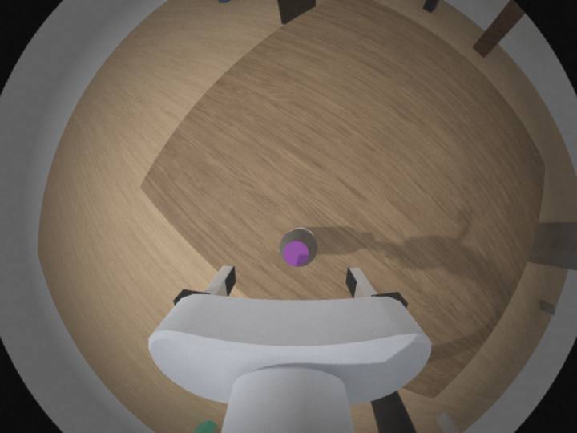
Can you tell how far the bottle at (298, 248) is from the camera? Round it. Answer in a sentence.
The depth of the bottle at (298, 248) is 23 cm.
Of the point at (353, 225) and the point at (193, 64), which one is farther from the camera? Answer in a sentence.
Of the point at (193, 64) and the point at (353, 225), the more remote from the camera is the point at (193, 64).
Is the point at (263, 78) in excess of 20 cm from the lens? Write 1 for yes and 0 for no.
1
